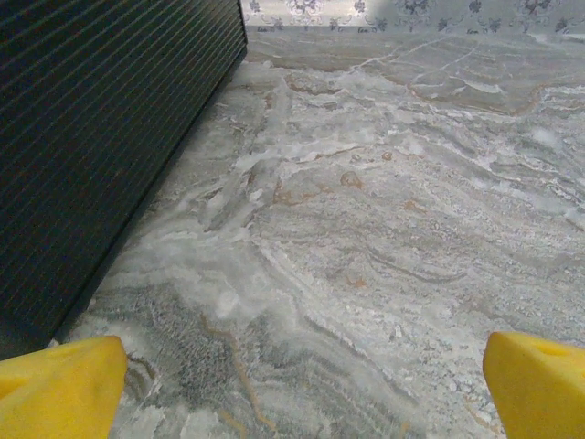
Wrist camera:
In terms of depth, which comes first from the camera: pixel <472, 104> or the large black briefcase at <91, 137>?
Should be the large black briefcase at <91, 137>.
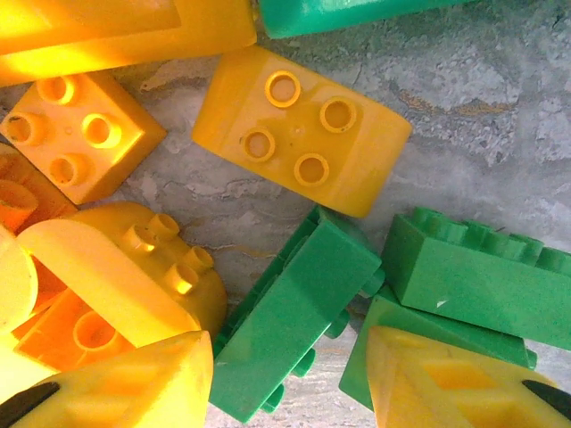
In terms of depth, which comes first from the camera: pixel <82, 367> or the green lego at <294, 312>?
Should be pixel <82, 367>.
